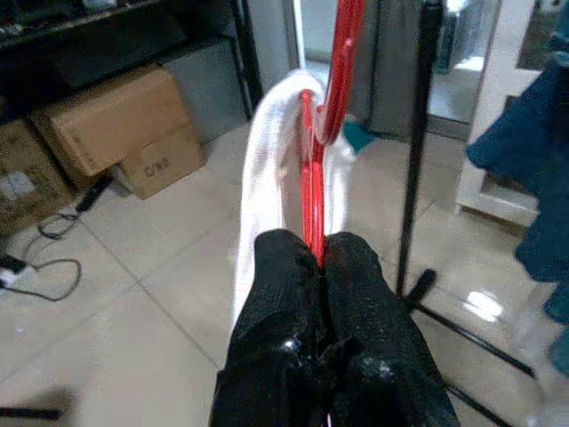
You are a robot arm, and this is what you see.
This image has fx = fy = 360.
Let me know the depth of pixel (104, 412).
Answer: 83.5 centimetres
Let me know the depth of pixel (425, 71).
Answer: 49.5 centimetres
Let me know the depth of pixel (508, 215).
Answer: 102.5 centimetres
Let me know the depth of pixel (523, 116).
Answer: 51.1 centimetres
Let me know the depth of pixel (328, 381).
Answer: 6.4 centimetres
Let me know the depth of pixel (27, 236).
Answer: 138.2 centimetres
